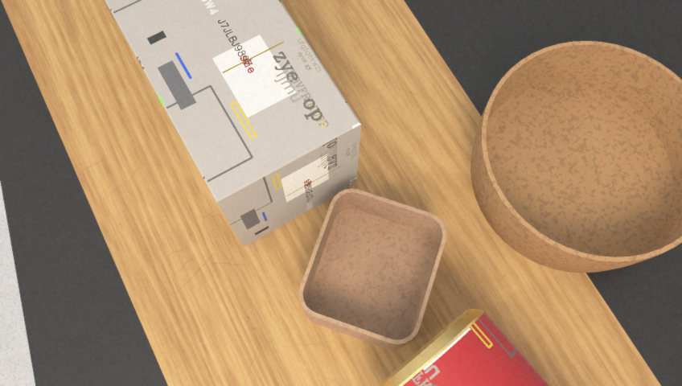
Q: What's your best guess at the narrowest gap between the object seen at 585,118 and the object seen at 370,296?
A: 1.1 inches.
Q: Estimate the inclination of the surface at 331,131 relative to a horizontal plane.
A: 1 degree.
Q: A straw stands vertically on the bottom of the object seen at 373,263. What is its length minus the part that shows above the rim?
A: 1.1 inches.
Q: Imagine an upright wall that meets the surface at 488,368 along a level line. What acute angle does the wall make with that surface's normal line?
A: 21 degrees.
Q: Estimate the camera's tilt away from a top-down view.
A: 18 degrees.
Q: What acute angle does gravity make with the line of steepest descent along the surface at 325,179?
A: 0 degrees.
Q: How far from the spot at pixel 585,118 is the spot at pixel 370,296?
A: 6.1 inches.
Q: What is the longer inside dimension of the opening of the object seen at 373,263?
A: 2.4 inches.
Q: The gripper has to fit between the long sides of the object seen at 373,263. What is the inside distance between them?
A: 2.1 inches.
